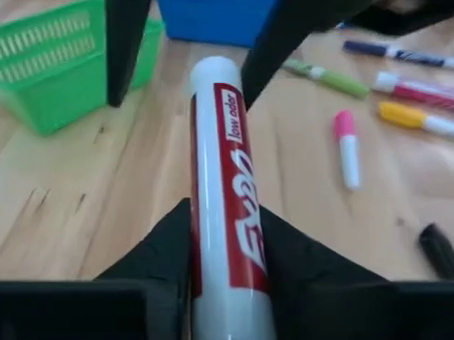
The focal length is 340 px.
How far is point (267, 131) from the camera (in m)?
0.287
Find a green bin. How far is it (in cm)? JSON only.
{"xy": [37, 56], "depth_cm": 33.3}
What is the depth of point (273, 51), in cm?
13.0
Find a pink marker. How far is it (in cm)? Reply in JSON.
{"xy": [344, 120], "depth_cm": 27.9}
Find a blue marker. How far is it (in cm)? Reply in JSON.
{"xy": [363, 48], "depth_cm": 38.6}
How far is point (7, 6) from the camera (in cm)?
48.4
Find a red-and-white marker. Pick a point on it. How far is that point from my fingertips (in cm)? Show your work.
Where the fingertips would meet: pixel (219, 215), depth: about 11.0 cm
Red-and-white marker: pixel (231, 315), depth: about 6.6 cm
Forward = object depth - fingertip depth = 6.6 - 11.0 = -4.4 cm
Right of the fingertips: about -0.2 cm
Down from the fingertips: about 1.2 cm
Straight-line distance = sqrt(forward^2 + right^2 + down^2) = sqrt((-4.4)^2 + (-0.2)^2 + 1.2^2) = 4.6 cm
